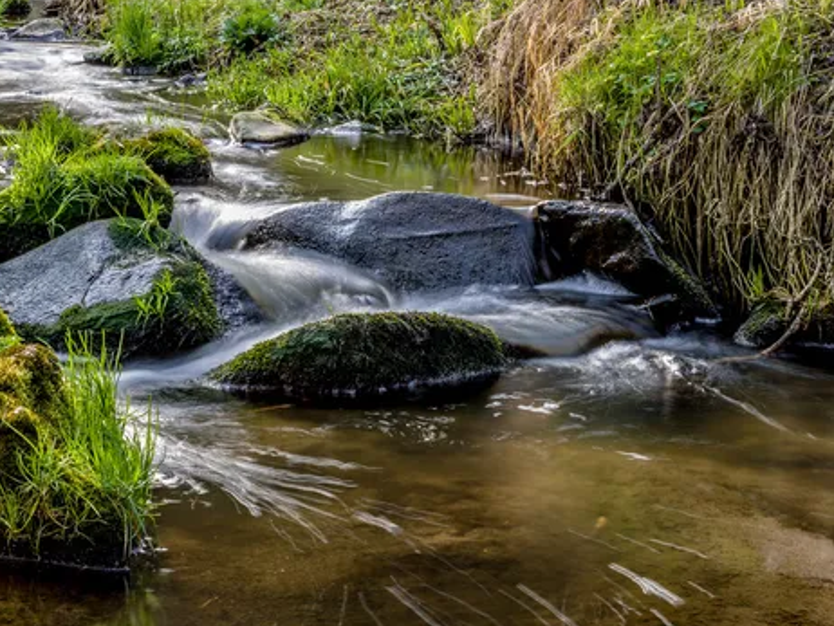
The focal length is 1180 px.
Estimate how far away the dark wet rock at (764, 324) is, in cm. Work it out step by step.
Opposite edges: (781, 300), (747, 347)
True span ≈ 34.5 cm
Apparent span = sqrt((781 - 747)^2 + (347 - 300)^2) = 58 px
Distance from the camera = focal length * true span / apparent span = 1180 * 34.5 / 58 = 701.9 cm
